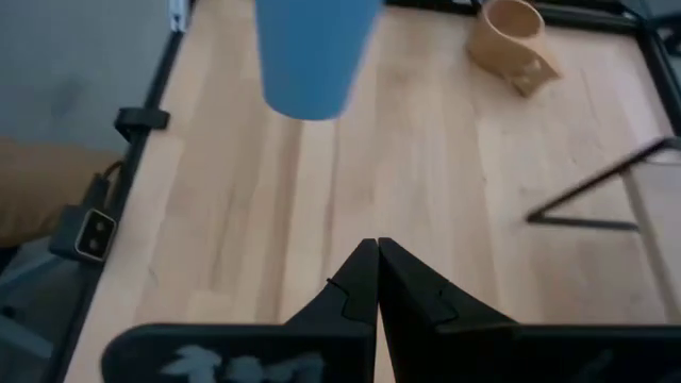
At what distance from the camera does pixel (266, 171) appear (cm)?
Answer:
The depth is 41.2 cm.
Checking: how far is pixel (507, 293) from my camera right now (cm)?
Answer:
That's 37.9 cm.
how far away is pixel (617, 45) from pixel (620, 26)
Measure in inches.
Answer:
I'd say 1.3 in.
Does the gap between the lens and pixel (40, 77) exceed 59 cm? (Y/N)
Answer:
Y
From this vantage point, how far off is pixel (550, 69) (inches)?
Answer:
Depth: 17.6 in.
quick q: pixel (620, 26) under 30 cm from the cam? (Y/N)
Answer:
N
